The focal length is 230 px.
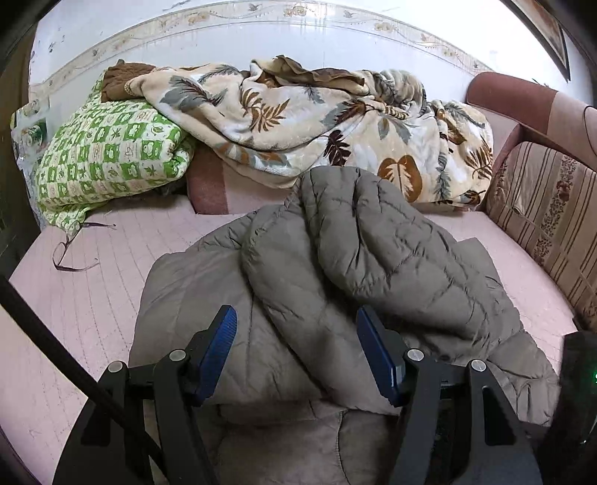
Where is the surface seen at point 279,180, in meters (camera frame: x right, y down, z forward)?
(-0.035, -0.131, 0.426)

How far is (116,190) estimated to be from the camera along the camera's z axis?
0.35m

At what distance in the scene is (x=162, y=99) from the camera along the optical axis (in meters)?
0.31

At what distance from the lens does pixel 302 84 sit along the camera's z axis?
1.498 ft

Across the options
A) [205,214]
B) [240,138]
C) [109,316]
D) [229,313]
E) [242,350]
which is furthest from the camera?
[205,214]

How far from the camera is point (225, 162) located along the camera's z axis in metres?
0.43

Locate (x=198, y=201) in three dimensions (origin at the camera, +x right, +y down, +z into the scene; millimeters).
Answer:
(-219, -105, 470)

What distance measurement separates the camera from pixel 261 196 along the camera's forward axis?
471 mm

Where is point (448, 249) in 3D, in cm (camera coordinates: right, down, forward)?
(13.2, 0.0, 17.1)

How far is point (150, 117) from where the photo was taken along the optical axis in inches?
12.12

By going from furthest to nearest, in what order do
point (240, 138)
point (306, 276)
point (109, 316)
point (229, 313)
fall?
point (240, 138) > point (109, 316) > point (306, 276) > point (229, 313)

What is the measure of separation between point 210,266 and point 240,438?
6.80 inches

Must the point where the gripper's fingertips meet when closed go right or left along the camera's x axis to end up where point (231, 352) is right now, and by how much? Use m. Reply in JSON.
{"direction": "left", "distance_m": 0.049}

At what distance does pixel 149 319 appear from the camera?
178mm

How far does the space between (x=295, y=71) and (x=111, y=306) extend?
0.60 meters

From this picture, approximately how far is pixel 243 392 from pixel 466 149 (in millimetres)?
734

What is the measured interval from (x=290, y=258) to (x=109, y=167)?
0.40 m

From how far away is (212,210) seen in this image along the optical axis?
1.552 ft

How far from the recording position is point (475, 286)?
14.2 centimetres

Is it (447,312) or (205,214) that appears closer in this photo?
(447,312)

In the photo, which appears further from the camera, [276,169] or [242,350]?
[276,169]

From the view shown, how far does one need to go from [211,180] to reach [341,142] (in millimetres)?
282

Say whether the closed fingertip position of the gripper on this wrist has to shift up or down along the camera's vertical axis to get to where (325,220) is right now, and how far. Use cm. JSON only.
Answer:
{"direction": "up", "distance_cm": 5.8}

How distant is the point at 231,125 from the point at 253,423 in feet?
1.41

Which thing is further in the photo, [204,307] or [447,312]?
[204,307]

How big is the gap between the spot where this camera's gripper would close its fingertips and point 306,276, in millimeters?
54

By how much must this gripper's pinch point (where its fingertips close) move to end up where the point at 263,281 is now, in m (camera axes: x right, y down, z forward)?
(-0.027, -0.008, 0.053)
